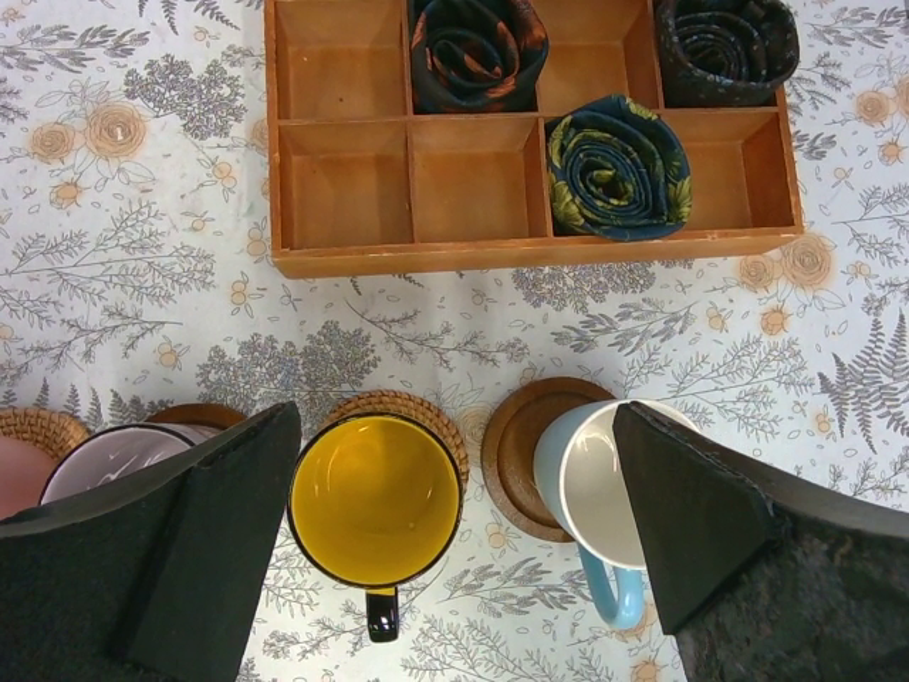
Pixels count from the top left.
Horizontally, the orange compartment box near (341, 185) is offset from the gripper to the left.
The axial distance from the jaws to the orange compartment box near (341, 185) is 25.3 cm.
